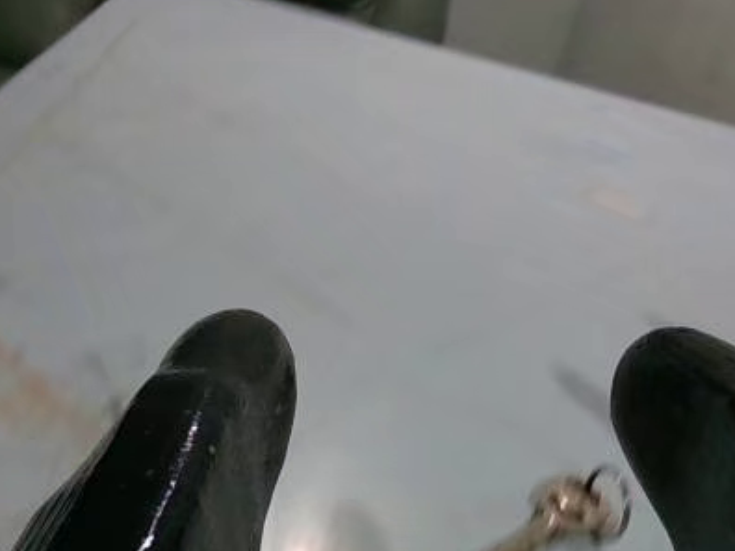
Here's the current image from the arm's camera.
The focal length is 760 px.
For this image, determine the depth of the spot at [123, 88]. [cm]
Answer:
47.6 cm
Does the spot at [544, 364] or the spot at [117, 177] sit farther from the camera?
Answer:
the spot at [117, 177]
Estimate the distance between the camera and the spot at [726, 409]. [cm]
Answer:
7.5 cm
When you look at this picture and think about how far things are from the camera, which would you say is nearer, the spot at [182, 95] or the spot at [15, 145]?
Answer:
the spot at [15, 145]
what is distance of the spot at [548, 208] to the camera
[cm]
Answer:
47.4 cm
